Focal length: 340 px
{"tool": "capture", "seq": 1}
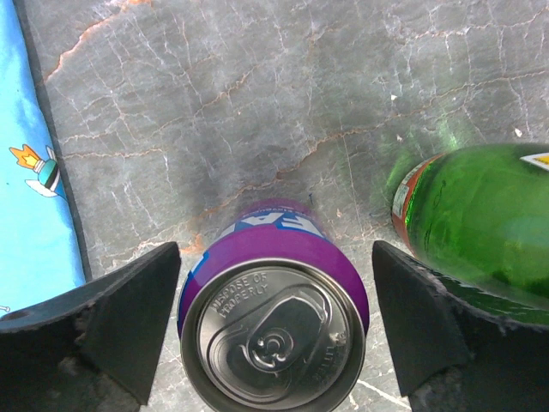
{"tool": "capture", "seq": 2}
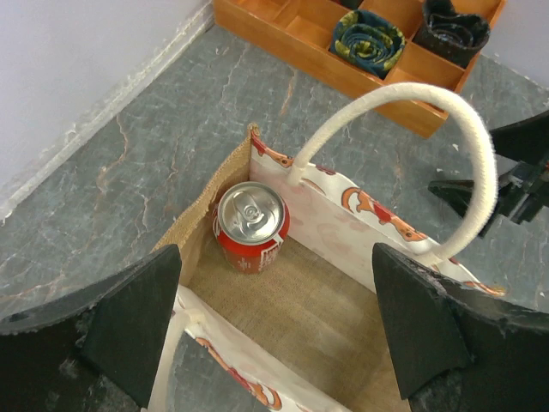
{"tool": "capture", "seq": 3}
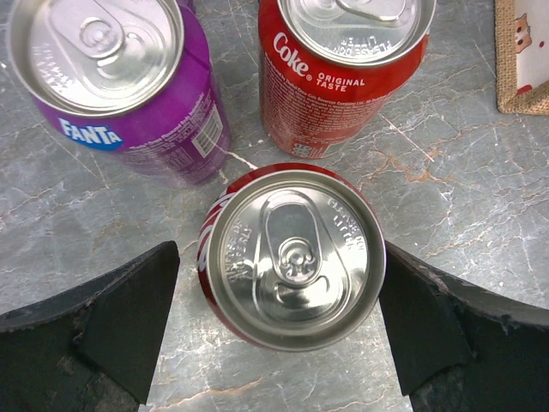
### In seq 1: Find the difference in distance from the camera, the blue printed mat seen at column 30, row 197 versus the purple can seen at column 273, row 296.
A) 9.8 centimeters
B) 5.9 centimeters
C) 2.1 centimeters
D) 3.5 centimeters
A

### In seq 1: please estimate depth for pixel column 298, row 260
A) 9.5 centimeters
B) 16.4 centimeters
A

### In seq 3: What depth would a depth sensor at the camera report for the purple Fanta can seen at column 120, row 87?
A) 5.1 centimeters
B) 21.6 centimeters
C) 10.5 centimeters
C

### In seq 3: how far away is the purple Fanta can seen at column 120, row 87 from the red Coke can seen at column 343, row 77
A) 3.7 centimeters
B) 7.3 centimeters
B

